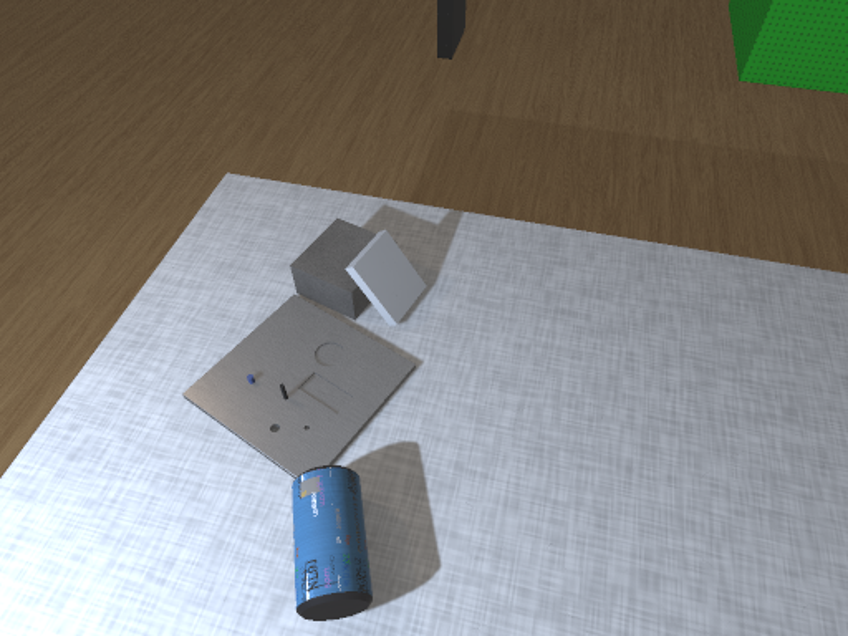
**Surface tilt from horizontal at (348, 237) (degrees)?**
0°

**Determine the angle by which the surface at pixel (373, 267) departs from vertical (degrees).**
39°

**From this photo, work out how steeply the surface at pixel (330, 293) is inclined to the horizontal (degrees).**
89°

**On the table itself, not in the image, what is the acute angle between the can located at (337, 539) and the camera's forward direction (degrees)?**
9°

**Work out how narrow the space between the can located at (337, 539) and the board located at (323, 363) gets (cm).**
0.7 cm

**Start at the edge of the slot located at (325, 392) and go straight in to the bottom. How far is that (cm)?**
0.3 cm

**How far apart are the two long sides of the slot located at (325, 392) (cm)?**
2.8 cm

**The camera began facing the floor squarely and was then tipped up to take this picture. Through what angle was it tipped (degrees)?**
39°

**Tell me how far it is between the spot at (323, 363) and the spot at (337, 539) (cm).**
24.1 cm

